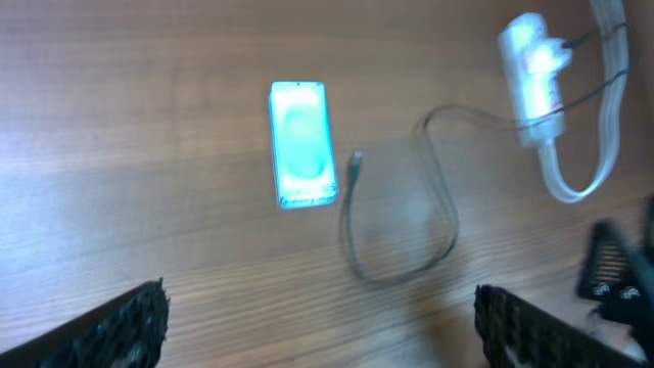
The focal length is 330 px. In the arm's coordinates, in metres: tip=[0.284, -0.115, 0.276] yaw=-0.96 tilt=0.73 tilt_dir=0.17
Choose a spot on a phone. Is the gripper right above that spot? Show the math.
Phone: at (302, 149)
Where the gripper would land: (232, 263)
Gap right in the picture: about 0.075 m
Gap up in the picture: about 0.135 m
Picture right, in the arm's axes = (cos(yaw), sin(yaw)) = (cos(-0.96), sin(-0.96)) = (0.574, -0.819)
Picture up, in the arm's axes = (-sin(yaw), cos(yaw)) = (0.819, 0.574)
Move = gap right * picture right + gap up * picture up = 0.075 * (0.574, -0.819) + 0.135 * (0.819, 0.574) = (0.154, 0.016) m
New position = tip + move = (0.284, -0.115) + (0.154, 0.016) = (0.438, -0.099) m
Distance to move = sqrt(0.154^2 + 0.016^2) = 0.155 m
Lined up (within 0.02 m)? 0.155 >= 0.02, so no
